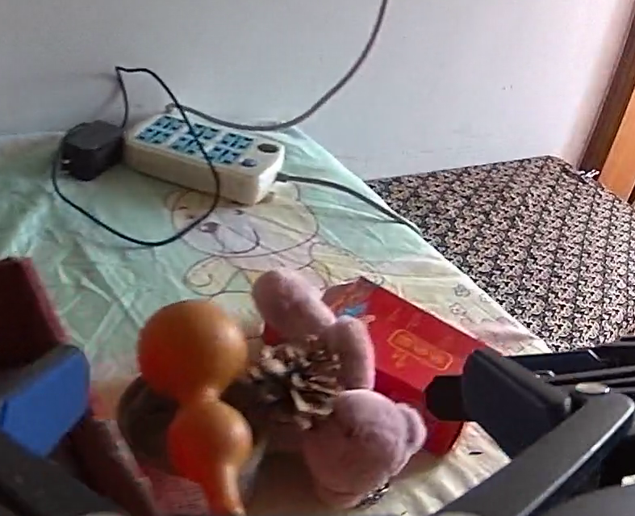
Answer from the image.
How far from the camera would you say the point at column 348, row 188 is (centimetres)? Roughly 65.6 centimetres
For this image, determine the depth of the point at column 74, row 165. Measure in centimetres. Roughly 56.3 centimetres
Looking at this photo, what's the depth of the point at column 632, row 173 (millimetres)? Roughly 1460 millimetres
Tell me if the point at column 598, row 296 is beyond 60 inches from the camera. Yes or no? No
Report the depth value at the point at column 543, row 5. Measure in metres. Roughly 0.974 metres
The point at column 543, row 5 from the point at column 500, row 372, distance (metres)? Roughly 1.048 metres
